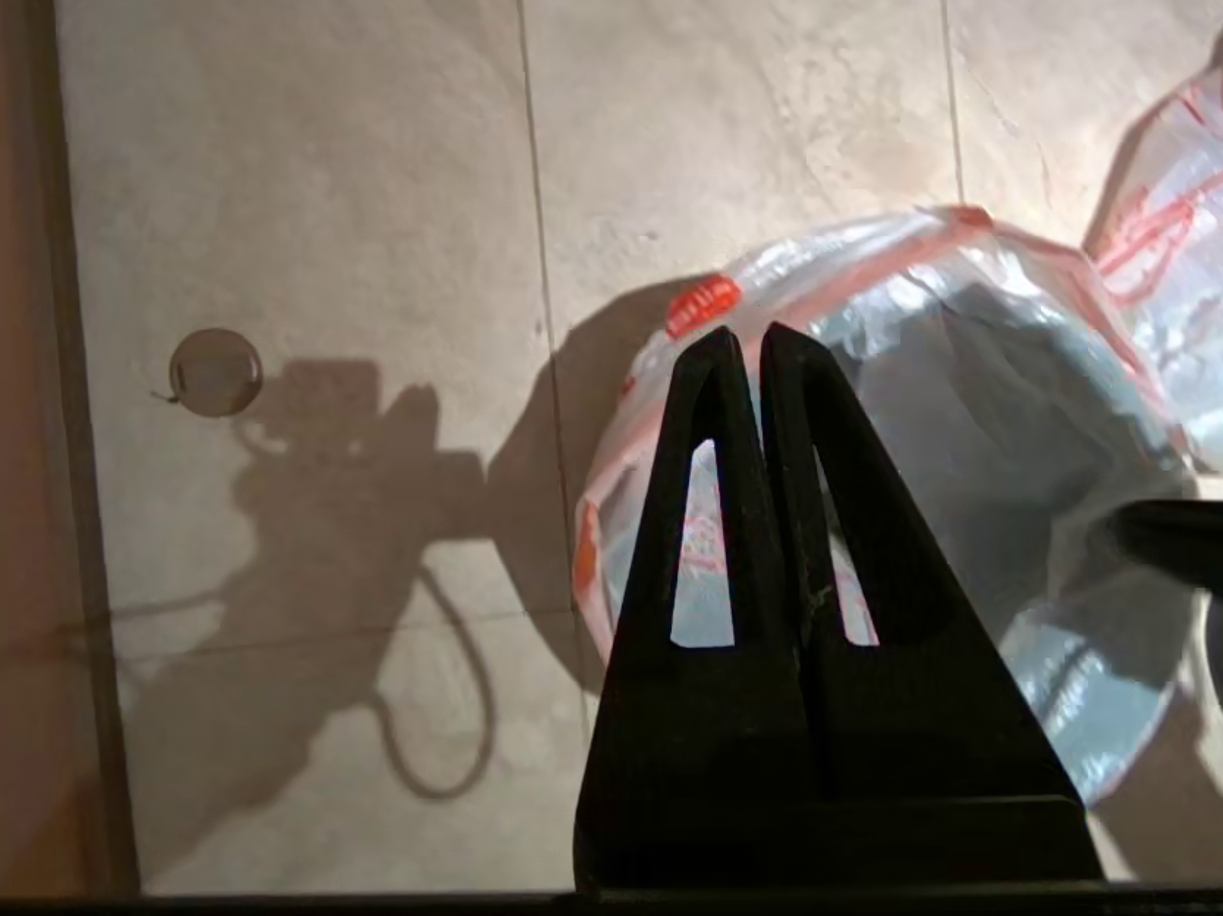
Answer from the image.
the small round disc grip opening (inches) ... 2.3
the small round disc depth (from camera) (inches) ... 23.5
